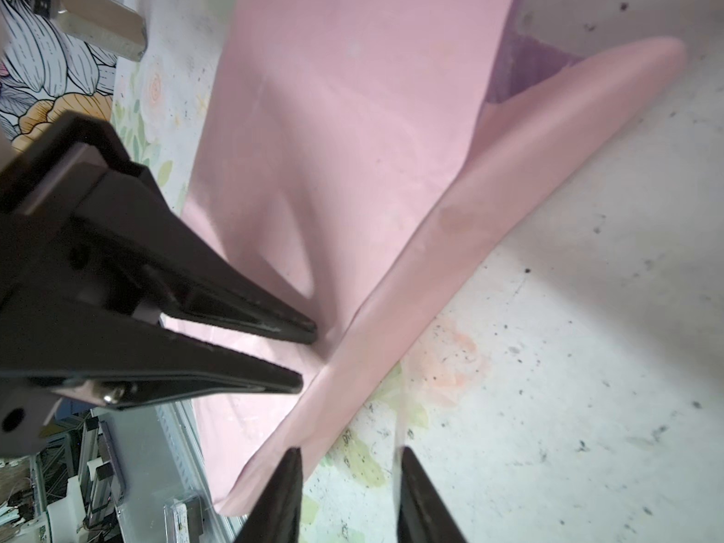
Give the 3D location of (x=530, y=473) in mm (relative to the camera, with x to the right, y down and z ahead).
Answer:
(79, 89, 144)

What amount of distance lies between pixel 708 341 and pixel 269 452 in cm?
17.4

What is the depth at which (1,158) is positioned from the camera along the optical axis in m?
0.08

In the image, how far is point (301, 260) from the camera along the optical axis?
12.2 centimetres

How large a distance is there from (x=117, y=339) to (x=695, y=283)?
0.18 metres

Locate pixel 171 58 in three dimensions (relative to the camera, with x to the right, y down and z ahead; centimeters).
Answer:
(-22.7, -23.5, 36.8)

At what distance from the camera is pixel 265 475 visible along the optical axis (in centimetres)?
15.1

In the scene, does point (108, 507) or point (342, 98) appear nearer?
point (342, 98)

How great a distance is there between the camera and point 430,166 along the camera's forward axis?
0.09m

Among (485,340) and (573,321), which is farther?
(485,340)

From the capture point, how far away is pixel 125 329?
0.266 feet

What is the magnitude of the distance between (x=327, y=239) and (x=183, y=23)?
0.38 meters

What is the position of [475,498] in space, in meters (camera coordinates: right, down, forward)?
(0.060, 0.111, 0.160)

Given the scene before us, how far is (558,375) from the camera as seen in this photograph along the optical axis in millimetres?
137

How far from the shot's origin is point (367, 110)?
0.320 ft

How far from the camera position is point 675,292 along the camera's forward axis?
0.12 meters

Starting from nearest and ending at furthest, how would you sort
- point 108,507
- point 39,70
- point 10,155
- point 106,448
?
point 10,155
point 39,70
point 106,448
point 108,507

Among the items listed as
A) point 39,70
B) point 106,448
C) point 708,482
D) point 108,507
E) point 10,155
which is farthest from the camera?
point 108,507

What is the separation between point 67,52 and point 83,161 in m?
0.63

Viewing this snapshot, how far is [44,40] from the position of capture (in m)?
0.48

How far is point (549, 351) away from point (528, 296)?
24 millimetres

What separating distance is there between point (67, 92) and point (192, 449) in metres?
0.60

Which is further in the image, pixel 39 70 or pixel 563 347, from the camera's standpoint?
pixel 39 70
